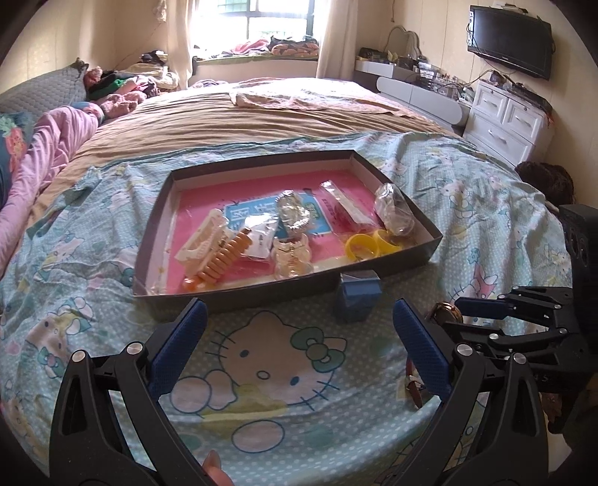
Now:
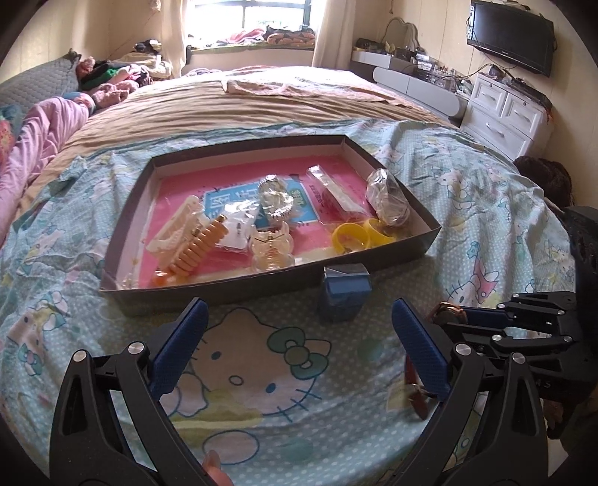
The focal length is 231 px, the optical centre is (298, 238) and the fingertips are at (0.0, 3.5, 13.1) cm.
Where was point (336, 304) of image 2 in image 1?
[351, 305]
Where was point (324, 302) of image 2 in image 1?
[340, 305]
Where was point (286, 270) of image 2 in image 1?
[306, 277]
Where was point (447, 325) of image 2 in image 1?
[446, 324]
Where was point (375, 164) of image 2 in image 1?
[382, 178]
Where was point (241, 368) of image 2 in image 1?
[267, 364]
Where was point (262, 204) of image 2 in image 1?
[281, 217]
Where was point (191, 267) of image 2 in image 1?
[219, 274]
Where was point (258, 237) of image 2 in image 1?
[281, 248]
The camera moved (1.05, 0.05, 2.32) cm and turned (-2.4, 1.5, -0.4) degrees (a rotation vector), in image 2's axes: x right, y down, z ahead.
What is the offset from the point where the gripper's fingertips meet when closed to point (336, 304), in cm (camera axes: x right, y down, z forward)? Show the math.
Match in image 1: (351, 305)
Lens distortion: small
Without the rotation = (351, 305) rotated by (2.4, -1.5, 0.4) degrees = (344, 295)
Disparity in y = 295 - 304 = -9 px, too small to triangulate
Depth ≈ 14.6 cm
Right of the camera ≈ 2.5 cm
Down from the camera ≈ 4.3 cm
From the fingertips = (right, down, depth) - fingertips = (2.5, 4.3, 14.6) - (0.0, 3.5, 13.1) = (2.5, 0.8, 1.5) cm
Between the fingers? maybe
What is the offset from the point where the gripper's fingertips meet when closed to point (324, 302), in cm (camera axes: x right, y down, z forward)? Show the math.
Match in image 1: (340, 305)
Lens distortion: small
Without the rotation = (340, 305) rotated by (2.4, -1.5, 0.4) degrees = (333, 295)
Disparity in x = 333 - 324 = 9 px, too small to triangulate
Depth ≈ 15.4 cm
Right of the camera = (x - centre x) * depth / focal length = (324 - 298) * 15.4 / 231 = 1.7 cm
Down from the camera = (y - centre y) * depth / focal length = (302 - 238) * 15.4 / 231 = 4.3 cm
From the fingertips = (right, down, depth) - fingertips = (1.7, 4.3, 15.4) - (0.0, 3.5, 13.1) = (1.7, 0.8, 2.3) cm
Between the fingers? no
